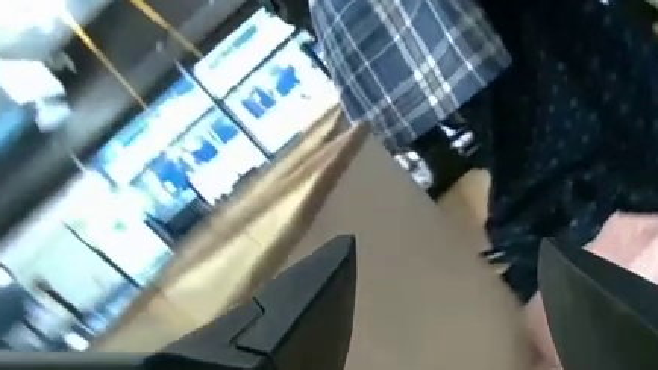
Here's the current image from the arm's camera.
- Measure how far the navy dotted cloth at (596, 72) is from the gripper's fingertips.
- 30 cm
